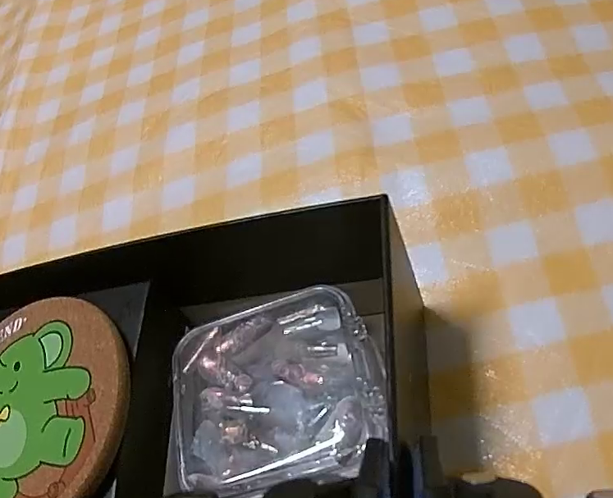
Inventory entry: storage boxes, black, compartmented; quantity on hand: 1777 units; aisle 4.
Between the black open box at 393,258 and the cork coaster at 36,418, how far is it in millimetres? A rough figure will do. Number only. 138
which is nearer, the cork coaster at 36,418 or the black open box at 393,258 black open box
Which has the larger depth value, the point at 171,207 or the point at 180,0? point at 180,0
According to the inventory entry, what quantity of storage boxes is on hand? 1777 units
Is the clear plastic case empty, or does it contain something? The clear plastic case contains several small items.
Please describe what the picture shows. The picture shows a black compartmented box holding a round brown disc with a green cartoon figure and a clear plastic case of small items, set on a yellow and white checked cloth.
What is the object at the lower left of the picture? A round coaster with a green cartoon character
